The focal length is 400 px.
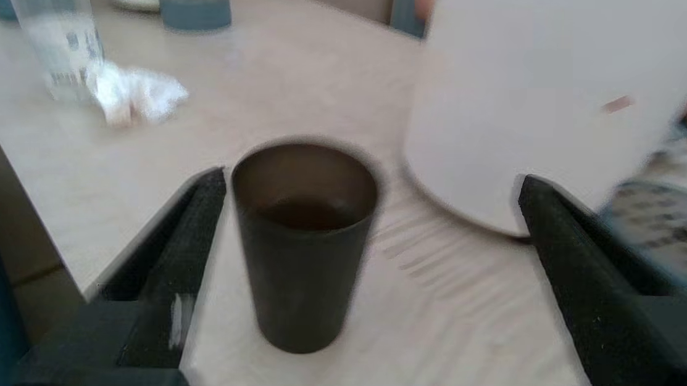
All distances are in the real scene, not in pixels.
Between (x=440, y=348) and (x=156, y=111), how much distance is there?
1.271 ft

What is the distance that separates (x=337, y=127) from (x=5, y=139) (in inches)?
14.22

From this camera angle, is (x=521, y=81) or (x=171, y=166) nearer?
(x=521, y=81)

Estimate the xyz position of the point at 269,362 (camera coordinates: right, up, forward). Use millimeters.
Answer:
(-46, -106, 247)

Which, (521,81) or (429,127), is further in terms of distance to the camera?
(429,127)

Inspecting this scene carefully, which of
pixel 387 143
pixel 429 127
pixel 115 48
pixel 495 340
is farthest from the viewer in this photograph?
pixel 115 48

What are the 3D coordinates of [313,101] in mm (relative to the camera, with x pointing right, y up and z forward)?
(-40, 123, 539)

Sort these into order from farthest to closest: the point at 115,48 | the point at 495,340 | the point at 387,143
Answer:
the point at 115,48
the point at 387,143
the point at 495,340

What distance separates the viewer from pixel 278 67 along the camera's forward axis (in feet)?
2.034

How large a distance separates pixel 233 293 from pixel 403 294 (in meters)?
0.124

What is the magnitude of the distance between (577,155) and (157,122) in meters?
0.428

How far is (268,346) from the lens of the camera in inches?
10.04

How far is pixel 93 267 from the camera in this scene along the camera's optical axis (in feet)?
0.961

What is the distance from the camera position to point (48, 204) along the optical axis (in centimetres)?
34.3

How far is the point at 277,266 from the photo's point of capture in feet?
0.661

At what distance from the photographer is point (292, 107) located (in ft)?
1.718

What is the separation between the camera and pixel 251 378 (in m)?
0.238

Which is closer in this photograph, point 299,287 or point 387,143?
point 299,287

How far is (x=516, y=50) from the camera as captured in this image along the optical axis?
27.7 centimetres

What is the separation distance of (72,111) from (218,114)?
0.568 ft

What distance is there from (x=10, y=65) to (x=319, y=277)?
622 mm

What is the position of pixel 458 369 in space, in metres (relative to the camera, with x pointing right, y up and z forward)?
(0.073, -0.113, 0.255)

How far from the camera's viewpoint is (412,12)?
1446 mm
